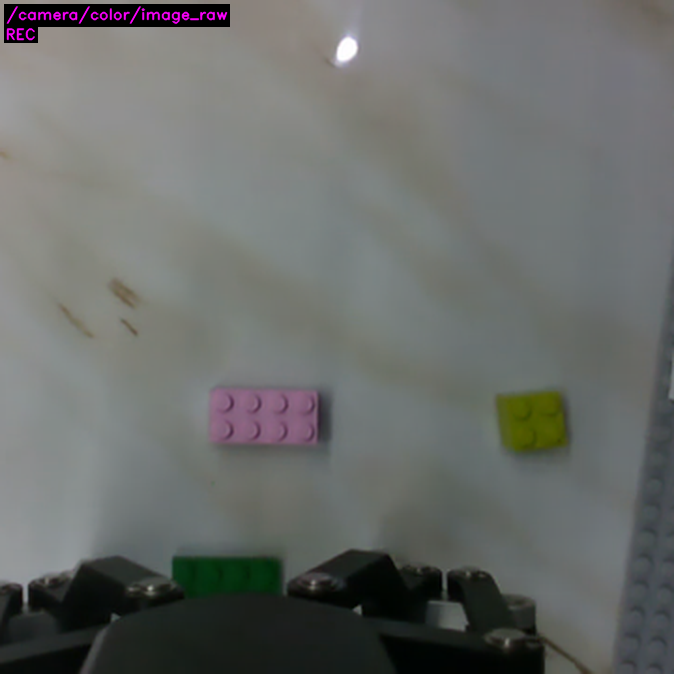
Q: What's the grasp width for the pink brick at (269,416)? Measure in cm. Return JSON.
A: {"result_cm": 1.6}
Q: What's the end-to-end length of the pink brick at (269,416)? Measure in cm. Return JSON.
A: {"result_cm": 3.3}
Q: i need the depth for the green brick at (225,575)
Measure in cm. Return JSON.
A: {"result_cm": 25.3}
